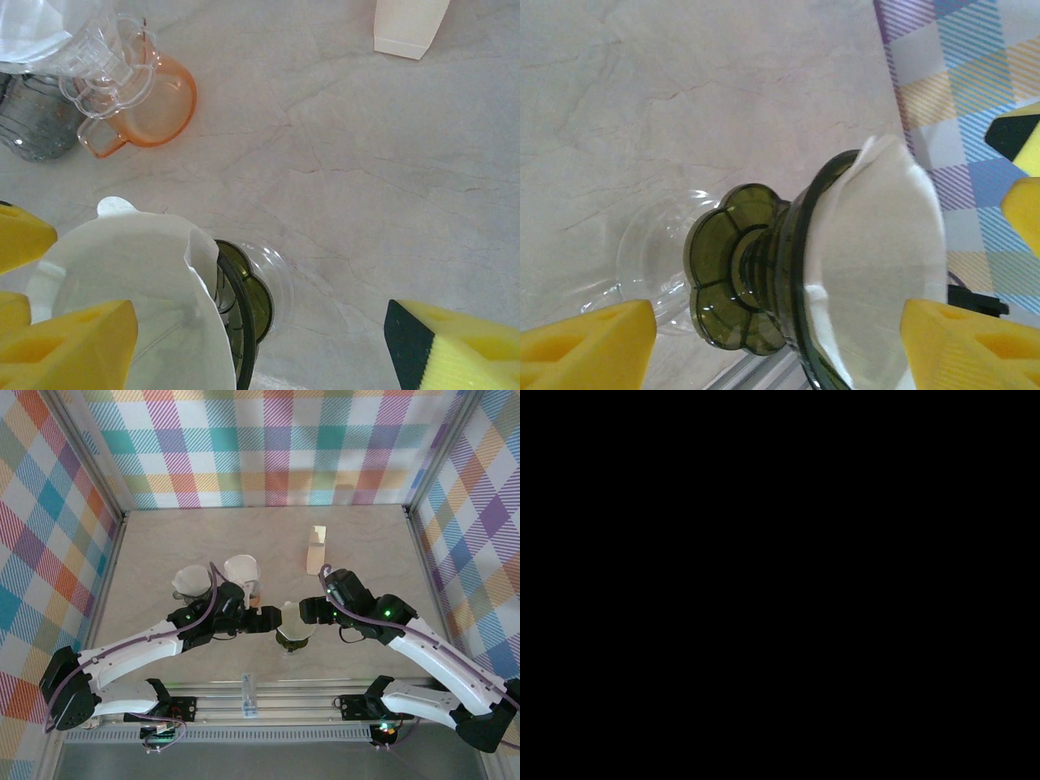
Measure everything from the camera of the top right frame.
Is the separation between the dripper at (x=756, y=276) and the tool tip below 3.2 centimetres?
No
